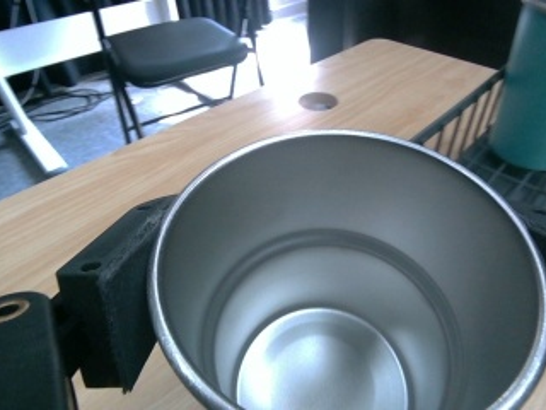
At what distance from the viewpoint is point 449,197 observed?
0.085m

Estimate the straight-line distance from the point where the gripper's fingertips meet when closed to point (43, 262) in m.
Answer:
0.274

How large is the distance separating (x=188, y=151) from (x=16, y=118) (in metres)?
1.533

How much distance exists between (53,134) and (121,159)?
1.533m

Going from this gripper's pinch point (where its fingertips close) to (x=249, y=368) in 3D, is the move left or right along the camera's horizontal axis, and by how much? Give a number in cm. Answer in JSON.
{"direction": "left", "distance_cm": 2.5}

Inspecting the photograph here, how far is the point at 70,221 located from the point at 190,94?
161.8 cm

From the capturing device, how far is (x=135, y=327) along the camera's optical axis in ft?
0.250

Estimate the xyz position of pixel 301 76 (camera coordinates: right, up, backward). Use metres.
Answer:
(0.041, 0.184, -0.528)

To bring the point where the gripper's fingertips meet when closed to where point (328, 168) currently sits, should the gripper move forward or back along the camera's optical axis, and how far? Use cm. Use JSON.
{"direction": "back", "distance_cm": 1.9}

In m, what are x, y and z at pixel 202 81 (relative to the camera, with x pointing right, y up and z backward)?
(-0.362, 0.639, -1.943)

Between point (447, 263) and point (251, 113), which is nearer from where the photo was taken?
point (447, 263)

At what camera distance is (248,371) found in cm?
10.8

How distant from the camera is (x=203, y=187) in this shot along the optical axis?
0.081 meters

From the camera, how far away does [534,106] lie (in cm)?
24.0

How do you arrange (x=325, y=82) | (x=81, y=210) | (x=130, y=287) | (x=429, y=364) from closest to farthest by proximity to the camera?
(x=130, y=287) < (x=429, y=364) < (x=81, y=210) < (x=325, y=82)

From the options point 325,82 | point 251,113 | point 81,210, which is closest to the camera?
point 81,210

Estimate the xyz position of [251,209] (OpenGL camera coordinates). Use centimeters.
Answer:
(-0.5, -0.1, -9.5)

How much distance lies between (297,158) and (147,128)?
1.608m

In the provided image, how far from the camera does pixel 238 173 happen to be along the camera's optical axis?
0.087m

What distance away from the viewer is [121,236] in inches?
3.09

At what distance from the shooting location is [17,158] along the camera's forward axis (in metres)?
1.591

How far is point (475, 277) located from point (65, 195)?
368mm

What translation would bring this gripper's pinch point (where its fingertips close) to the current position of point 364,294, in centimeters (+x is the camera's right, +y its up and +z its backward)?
(1.0, -2.0, -0.1)

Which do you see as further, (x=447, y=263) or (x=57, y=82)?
(x=57, y=82)

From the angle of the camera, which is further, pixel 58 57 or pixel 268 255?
pixel 58 57

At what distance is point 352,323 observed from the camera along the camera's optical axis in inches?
4.60

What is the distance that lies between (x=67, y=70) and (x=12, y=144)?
491 mm
